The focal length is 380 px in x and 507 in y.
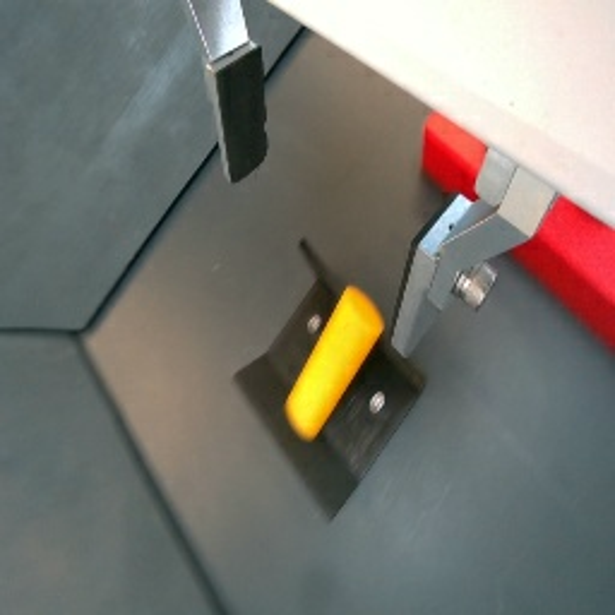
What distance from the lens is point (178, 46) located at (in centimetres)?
37.7

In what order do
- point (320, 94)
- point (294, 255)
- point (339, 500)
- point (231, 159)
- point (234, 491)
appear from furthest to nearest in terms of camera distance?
point (320, 94)
point (294, 255)
point (234, 491)
point (339, 500)
point (231, 159)

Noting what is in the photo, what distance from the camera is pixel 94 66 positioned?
361mm

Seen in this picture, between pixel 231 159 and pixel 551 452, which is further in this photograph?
pixel 551 452

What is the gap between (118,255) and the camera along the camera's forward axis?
1.326 ft

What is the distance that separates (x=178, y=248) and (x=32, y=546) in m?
0.236

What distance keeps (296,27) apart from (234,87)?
1.025 feet

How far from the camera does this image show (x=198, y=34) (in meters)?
0.134

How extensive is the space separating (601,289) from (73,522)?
0.433 meters

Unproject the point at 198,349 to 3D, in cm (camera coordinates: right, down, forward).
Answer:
(-10.3, 3.2, 37.7)

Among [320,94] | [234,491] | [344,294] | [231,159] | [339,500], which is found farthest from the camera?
[320,94]

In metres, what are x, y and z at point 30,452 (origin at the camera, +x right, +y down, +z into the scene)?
(-0.247, 0.100, 0.339)

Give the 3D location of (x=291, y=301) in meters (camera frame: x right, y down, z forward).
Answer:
(-0.008, -0.004, 0.360)

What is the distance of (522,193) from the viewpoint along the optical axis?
0.077 meters

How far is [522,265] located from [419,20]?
29.9cm

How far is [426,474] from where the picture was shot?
0.303 m

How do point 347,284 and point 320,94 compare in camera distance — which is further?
point 320,94

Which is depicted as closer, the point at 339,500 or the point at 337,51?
the point at 339,500

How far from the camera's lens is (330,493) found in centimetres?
29.1

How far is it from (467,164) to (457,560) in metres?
0.231

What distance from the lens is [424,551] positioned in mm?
294

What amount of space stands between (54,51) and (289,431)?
1.126ft

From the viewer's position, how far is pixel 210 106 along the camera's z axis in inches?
15.64
